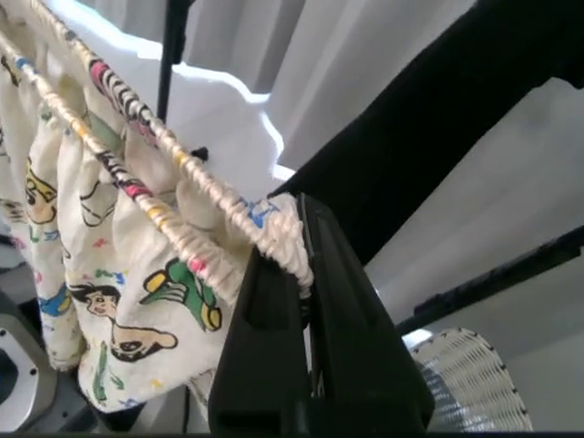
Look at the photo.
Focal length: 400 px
the surface at 567,209 depth from viewpoint	32.9 in.
range to the surface at 432,248	43.3 in.
depth at the surface at 561,112	30.0 in.
Euclidean the surface at 146,85–the surface at 561,112	45.3 in.
the surface at 548,179 vs the surface at 471,232 nearer	The surface at 548,179.
the surface at 146,85 range from camera	50.9 in.
range to the surface at 406,278	47.5 in.
spatial distance the surface at 548,179 to the surface at 406,278	19.2 in.
